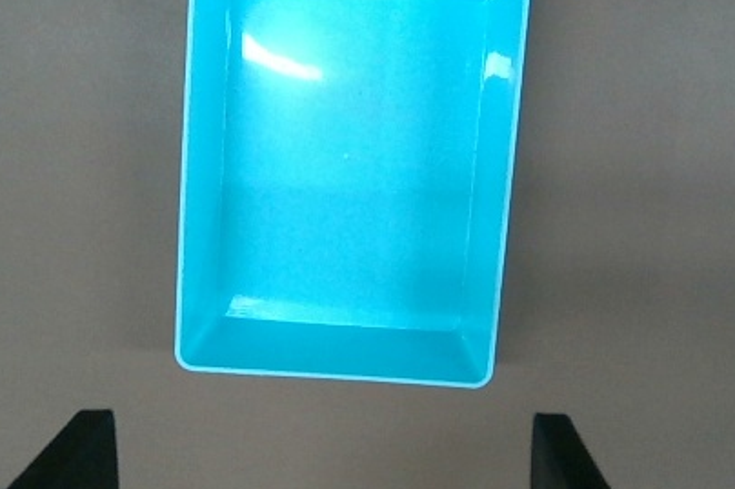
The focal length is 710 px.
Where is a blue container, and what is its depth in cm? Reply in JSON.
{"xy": [353, 160], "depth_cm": 61.5}
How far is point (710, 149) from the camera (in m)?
0.620
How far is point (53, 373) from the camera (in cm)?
63.4
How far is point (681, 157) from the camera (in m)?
0.620
